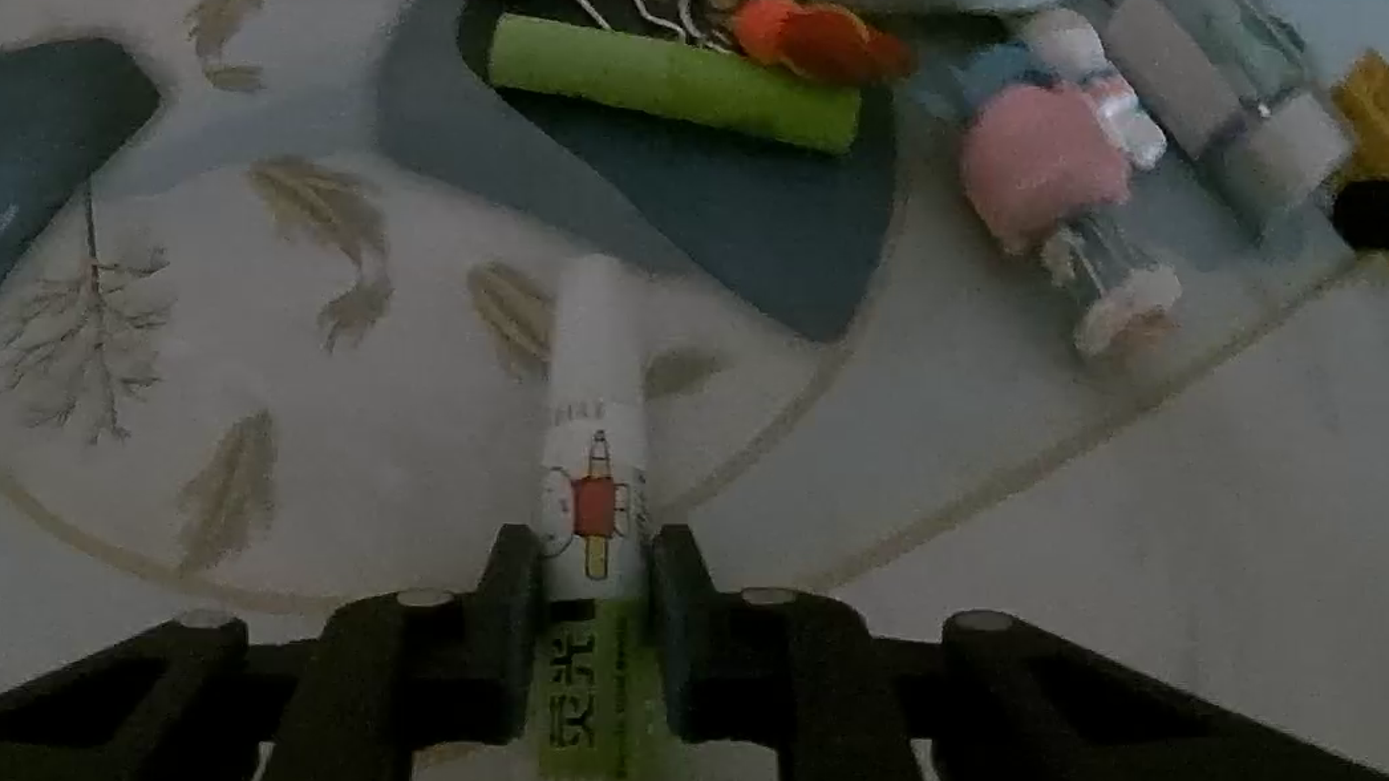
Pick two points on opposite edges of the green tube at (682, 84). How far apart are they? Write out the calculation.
Actual size ≈ 7.8 cm
Endpoints: (488, 46), (858, 119)
Size in pixels = √((858 - 488)² + (119 - 46)²) = 377 px
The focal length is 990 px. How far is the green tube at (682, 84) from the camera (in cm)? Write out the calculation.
Distance = focal length × actual size / size in pixels = 990 × 7.8 / 377 = 20.5 cm
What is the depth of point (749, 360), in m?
0.18
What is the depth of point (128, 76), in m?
0.21
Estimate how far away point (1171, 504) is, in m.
0.17
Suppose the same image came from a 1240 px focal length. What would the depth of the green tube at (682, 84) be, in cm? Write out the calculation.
Distance = focal length × actual size / size in pixels = 1240 × 7.8 / 377 = 25.7 cm
